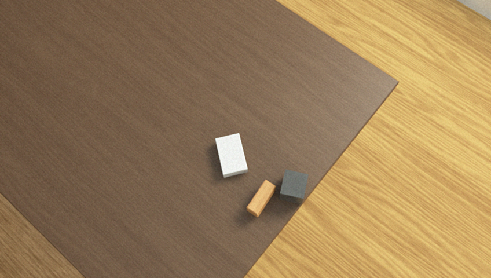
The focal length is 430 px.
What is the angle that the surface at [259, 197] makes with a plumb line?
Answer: 90 degrees.
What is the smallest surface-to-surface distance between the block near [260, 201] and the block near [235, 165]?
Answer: 4.0 cm.
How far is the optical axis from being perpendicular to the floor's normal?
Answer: 71 degrees.
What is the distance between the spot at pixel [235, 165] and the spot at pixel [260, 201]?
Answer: 8.3 cm.
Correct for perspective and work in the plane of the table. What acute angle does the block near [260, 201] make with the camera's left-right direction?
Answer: 56 degrees.
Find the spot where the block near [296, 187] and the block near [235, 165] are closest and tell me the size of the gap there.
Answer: 6.8 cm.
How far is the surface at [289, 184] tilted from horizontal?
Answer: 0 degrees.
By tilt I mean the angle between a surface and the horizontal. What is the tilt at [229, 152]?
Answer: 0 degrees.
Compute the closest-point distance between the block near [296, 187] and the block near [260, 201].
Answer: 1.0 cm.
